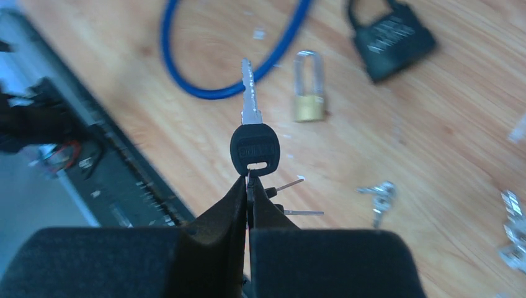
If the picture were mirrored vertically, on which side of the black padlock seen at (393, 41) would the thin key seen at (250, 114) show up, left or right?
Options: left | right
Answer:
left
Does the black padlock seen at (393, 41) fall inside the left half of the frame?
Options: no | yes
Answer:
no
